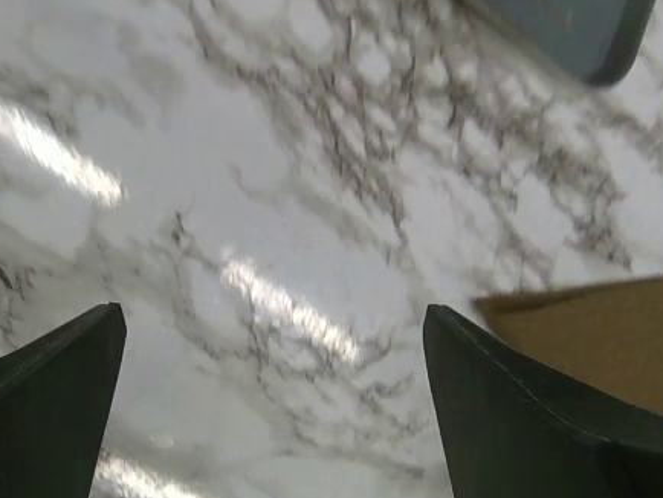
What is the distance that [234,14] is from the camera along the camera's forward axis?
31.1 centimetres

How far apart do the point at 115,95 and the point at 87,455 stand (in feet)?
0.674

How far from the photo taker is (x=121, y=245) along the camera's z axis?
0.286 m

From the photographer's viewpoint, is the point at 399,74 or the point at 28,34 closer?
the point at 28,34

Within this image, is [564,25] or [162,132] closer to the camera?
[162,132]

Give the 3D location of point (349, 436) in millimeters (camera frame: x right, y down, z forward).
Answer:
(10, 108, 348)

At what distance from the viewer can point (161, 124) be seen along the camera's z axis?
0.294 meters

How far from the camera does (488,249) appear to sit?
1.285 feet

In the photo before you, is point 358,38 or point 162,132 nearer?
point 162,132

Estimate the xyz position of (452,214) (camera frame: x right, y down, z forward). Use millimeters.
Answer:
(75, -22, 378)

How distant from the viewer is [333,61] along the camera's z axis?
338 mm

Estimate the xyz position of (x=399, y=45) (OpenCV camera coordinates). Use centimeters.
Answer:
(4.0, -12.2, 35.8)

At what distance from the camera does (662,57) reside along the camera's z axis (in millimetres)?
467

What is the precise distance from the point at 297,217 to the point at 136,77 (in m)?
0.110

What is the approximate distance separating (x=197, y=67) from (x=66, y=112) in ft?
0.227

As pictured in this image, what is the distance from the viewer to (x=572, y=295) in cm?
42.6

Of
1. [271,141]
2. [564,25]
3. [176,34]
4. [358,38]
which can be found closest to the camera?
[176,34]

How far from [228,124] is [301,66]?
0.055 m

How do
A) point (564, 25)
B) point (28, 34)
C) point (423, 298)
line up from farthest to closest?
1. point (564, 25)
2. point (423, 298)
3. point (28, 34)

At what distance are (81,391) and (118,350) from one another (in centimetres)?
3.2

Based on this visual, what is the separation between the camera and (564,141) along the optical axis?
42.1 cm

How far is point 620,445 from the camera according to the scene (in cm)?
6.8

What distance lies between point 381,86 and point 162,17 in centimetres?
13.0
